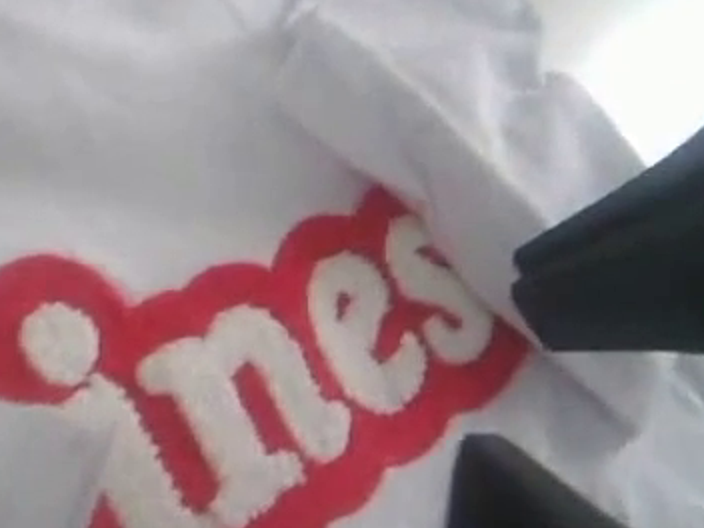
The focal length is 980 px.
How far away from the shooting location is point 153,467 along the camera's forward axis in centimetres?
20.5

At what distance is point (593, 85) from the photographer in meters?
0.41

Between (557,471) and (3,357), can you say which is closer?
(3,357)

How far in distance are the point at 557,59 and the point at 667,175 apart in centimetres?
17.6

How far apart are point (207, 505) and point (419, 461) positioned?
0.225 ft

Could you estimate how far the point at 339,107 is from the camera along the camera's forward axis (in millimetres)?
268

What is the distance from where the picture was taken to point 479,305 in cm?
29.6

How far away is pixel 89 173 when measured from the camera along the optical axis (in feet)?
0.73

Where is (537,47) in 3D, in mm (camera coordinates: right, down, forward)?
(68, -80, 380)

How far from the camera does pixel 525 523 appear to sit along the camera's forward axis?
3.88 inches

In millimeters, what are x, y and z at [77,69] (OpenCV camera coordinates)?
(-66, -47, 231)

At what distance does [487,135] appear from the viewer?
12.57 inches

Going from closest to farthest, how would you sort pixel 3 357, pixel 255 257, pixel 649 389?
pixel 3 357
pixel 255 257
pixel 649 389

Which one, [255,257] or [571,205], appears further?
[571,205]

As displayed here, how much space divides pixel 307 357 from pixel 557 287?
2.44 inches

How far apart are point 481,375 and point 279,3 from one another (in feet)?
0.41

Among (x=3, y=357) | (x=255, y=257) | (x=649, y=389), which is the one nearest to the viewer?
(x=3, y=357)

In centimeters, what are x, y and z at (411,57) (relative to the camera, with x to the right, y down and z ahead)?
(1.8, -6.5, 31.5)

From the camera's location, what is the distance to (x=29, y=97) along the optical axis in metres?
0.22

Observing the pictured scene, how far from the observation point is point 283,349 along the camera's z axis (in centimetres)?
24.1

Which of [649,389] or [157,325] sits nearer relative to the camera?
[157,325]

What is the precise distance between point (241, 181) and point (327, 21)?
5.3 cm

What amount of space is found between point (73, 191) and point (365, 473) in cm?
9.9
